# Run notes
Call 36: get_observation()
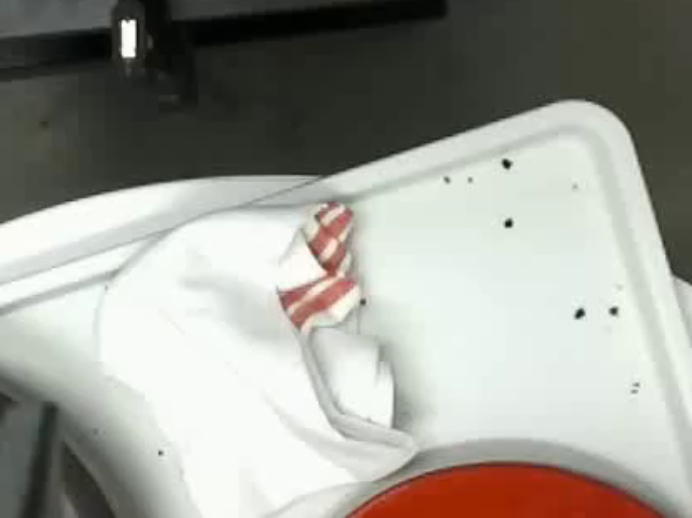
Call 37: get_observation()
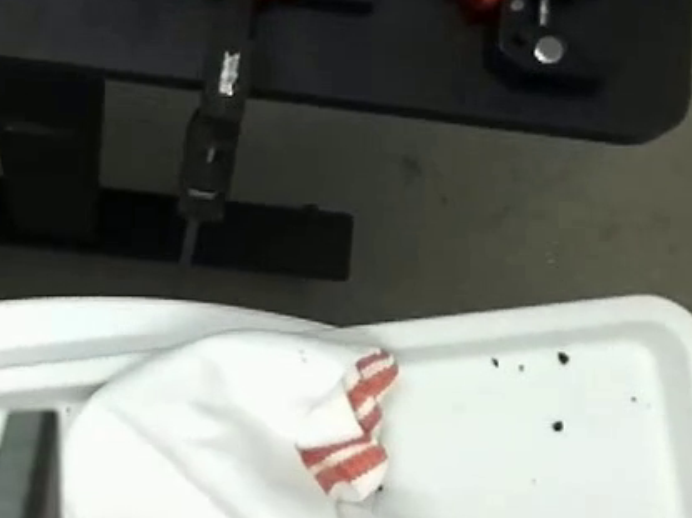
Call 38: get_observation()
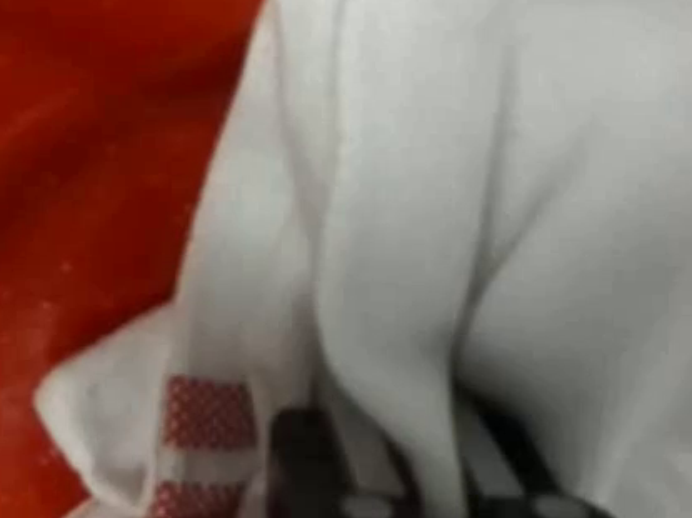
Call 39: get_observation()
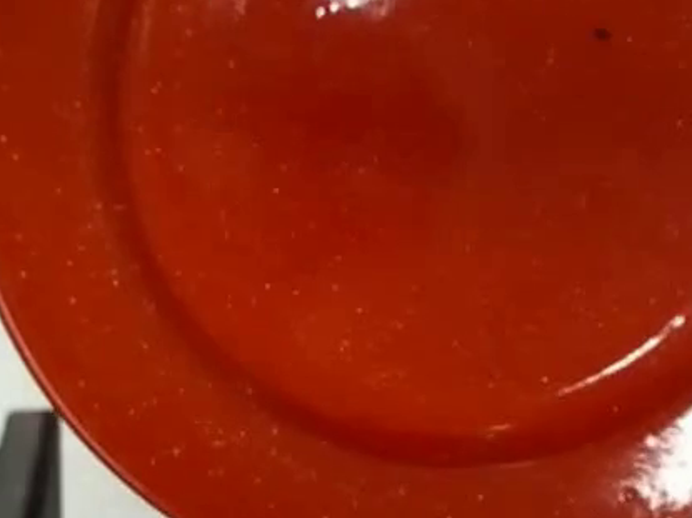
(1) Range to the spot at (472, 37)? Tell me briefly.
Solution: The camera is 0.318 metres from the spot at (472, 37).
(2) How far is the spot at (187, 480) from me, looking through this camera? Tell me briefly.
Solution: 0.311 metres, roughly.
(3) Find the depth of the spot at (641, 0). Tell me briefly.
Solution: Its depth is about 0.321 metres.
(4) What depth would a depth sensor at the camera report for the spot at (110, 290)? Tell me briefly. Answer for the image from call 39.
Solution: Roughly 0.307 metres.
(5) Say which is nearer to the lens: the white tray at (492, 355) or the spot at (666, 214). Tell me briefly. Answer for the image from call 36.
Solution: the white tray at (492, 355)
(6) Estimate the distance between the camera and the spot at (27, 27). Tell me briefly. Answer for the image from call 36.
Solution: Its depth is about 0.621 metres.
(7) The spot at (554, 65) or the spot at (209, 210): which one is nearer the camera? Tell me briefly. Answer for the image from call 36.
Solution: I'd say the spot at (209, 210).
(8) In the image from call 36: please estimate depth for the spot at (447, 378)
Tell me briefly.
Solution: About 0.694 metres.
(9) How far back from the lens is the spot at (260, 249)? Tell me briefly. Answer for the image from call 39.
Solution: The spot at (260, 249) sits about 0.318 metres away.
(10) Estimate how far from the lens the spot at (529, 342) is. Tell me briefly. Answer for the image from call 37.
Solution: 0.581 metres or so.
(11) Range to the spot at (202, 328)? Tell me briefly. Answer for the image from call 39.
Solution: Depth: 0.318 metres.
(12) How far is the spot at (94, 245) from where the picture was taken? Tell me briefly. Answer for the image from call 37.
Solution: The depth is 1.282 metres.
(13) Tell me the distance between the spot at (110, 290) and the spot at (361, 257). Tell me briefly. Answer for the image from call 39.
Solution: Best guess: 0.065 metres.
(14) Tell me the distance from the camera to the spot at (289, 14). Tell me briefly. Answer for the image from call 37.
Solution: 0.525 metres from the camera.
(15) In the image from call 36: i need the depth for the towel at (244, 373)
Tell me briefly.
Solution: Estimated at 0.651 metres.
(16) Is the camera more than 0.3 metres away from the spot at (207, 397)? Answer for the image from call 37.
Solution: Yes
